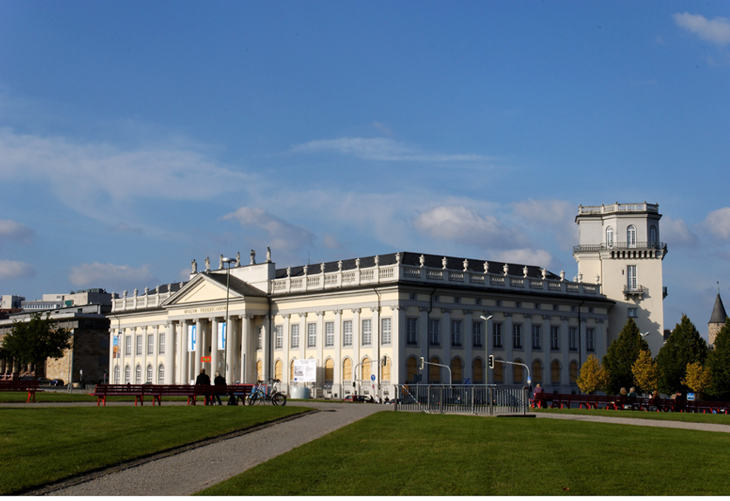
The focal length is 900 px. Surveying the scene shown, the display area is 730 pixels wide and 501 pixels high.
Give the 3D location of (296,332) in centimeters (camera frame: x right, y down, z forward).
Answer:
(-608, 733, 7987)

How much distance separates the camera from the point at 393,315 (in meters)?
70.3

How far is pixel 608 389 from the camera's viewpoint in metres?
77.1

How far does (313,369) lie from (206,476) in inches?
2193

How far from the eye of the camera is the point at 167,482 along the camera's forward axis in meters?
17.8

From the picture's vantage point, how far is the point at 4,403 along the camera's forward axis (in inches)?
1578

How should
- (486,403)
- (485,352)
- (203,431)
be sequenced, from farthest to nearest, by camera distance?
(485,352) → (486,403) → (203,431)

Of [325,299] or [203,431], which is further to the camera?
[325,299]

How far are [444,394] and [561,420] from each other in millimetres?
7134

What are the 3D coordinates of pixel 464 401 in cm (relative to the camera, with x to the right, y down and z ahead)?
(444, 680, 4032)

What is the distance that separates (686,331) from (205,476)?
208 feet

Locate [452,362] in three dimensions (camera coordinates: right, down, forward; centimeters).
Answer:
(711, 909, 7281)

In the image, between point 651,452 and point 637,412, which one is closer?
point 651,452

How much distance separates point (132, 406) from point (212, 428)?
12.0 metres

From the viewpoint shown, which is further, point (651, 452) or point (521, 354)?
point (521, 354)

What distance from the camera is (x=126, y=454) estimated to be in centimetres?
2134

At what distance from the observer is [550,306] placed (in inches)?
3145

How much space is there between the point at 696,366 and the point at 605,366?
908 centimetres

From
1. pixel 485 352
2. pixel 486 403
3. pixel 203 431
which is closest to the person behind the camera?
pixel 203 431

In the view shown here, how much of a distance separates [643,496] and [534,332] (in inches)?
2517

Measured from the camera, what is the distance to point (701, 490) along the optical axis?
16.3 m

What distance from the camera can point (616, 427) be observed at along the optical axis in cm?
3103

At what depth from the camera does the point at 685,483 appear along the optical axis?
17.1 metres
